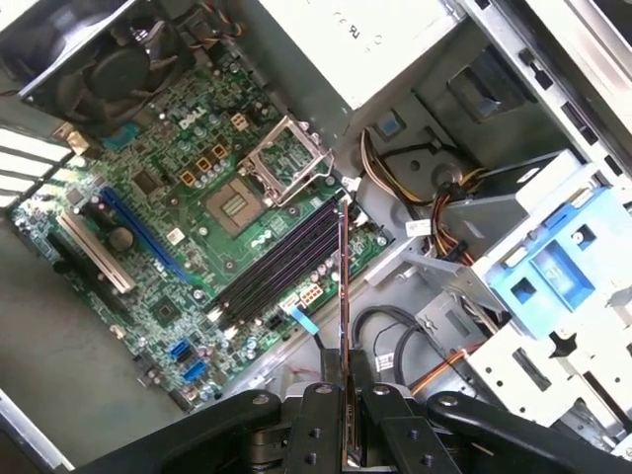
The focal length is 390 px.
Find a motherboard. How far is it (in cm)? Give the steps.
Pixel: (194, 232)
Opposite edges: (99, 315), (317, 140)
Apparent size = sqrt((317 - 99)^2 + (315 - 140)^2) = 280 px
Real size ≈ 25.0 cm
Depth = focal length * real size / apparent size = 390 * 25.0 / 280 = 34.8 cm
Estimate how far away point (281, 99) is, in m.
0.350
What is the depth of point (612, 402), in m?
0.219
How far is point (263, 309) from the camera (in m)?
0.352
